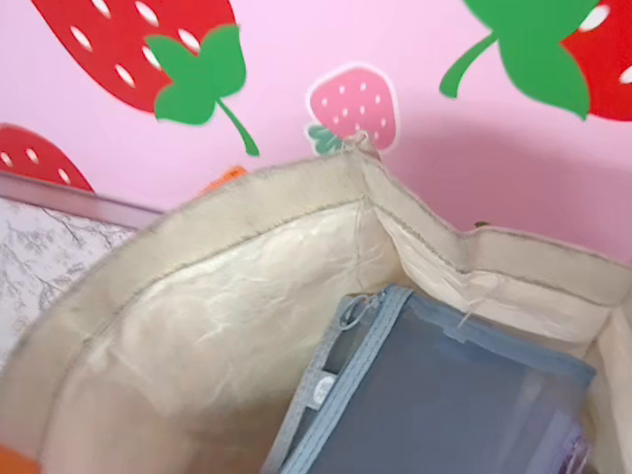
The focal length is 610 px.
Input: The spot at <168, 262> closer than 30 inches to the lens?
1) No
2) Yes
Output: 2) Yes
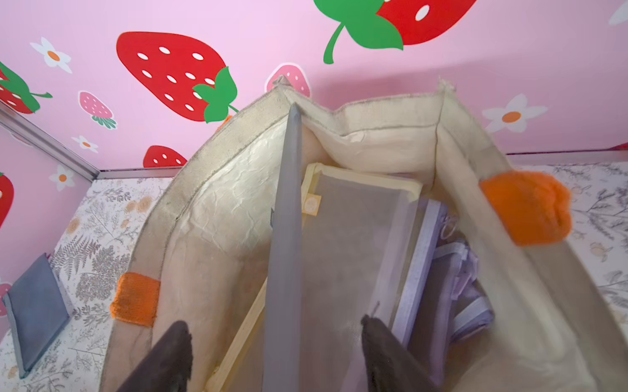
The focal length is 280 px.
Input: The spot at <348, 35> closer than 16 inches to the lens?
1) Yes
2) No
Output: 1) Yes
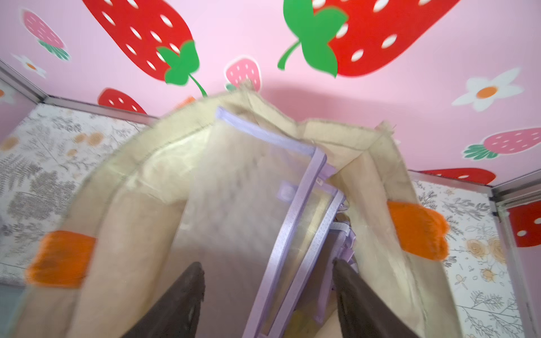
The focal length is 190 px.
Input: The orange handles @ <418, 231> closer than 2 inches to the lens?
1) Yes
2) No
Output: 2) No
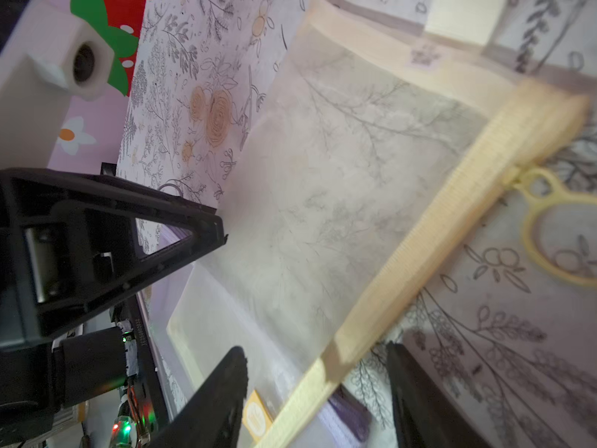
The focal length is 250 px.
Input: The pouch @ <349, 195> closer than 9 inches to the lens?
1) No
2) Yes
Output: 2) Yes
